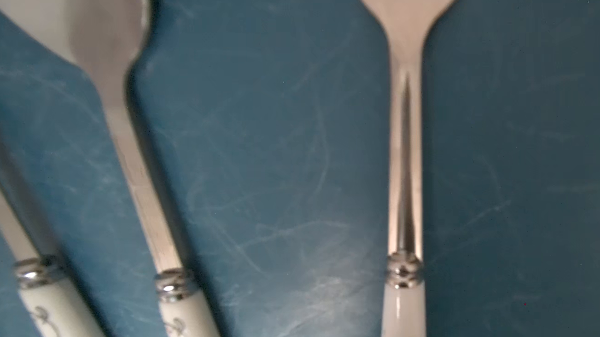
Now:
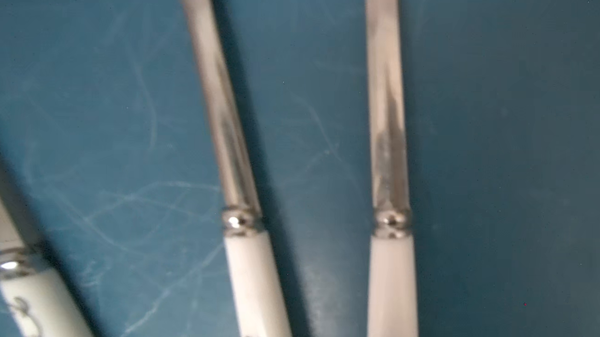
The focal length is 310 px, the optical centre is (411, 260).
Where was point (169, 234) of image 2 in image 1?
[317, 269]
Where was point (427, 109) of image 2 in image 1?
out of view
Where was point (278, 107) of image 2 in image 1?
[456, 163]
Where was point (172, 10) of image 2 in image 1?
[368, 61]
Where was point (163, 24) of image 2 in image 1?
[356, 73]
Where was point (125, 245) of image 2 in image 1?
[272, 274]
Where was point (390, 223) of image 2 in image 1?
moved
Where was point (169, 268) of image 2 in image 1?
[310, 299]
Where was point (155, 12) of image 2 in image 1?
[350, 61]
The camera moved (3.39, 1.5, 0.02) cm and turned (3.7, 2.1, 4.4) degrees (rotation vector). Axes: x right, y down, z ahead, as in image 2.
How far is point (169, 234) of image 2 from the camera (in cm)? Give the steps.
Same point in image 1: (317, 269)
Lens distortion: small
Corrected for the turn = (317, 269) rotated by (-3.7, -2.1, -4.4) degrees = (306, 297)
Shift in x = 306 − 169 = 137 px
Pixels from centre = 306 − 411 = -105 px
Depth = (focal length × move right − pixels from centre × move ahead) ÷ shift = (310 × 3.39 − (-105) × 0.02) ÷ 137 = (1050.9 − (-2.1)) ÷ 137 = 1053 ÷ 137 = 7.7 cm
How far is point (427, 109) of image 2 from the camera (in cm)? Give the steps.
Same point in image 1: out of view, so can't triangulate
Depth ≈ 6.5 cm
